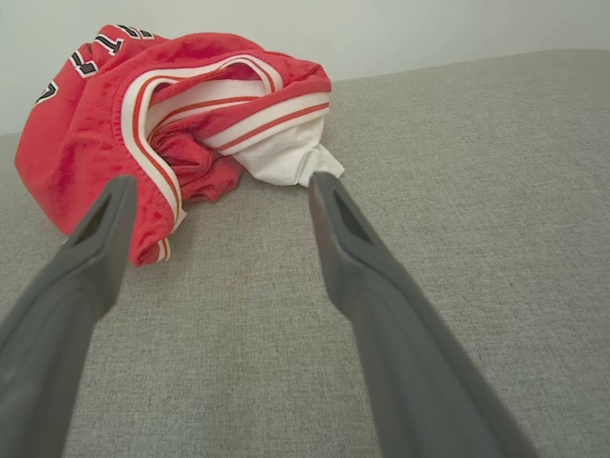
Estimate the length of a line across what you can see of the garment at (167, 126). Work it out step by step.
Real size: about 19.6 cm
Endpoints: (32, 193), (303, 60)
Size in the image = sqrt((303 - 32)^2 + (193 - 60)^2) = 302 px
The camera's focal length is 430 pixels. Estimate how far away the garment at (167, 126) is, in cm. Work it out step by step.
Depth = focal length * real size / size in the image = 430 * 19.6 / 302 = 27.9 cm
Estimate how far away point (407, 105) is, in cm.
37.0
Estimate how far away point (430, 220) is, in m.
0.245
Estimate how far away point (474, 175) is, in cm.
27.2
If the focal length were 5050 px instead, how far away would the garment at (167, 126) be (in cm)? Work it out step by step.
Depth = focal length * real size / size in the image = 5050 * 19.6 / 302 = 327.7 cm
